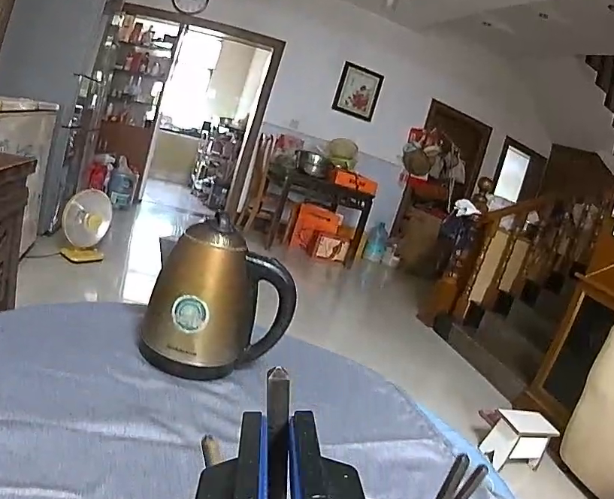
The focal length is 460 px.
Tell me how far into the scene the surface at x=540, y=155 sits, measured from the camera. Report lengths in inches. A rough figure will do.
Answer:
That's 228in.
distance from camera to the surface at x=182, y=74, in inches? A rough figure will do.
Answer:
The depth is 181in.
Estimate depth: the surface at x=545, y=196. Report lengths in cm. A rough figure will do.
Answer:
I'd say 337cm.
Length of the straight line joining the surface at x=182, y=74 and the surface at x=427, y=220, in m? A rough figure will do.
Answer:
Approximately 3.15m.
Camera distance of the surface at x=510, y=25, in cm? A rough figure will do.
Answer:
Depth: 406cm.
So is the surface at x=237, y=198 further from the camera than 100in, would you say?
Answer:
Yes.
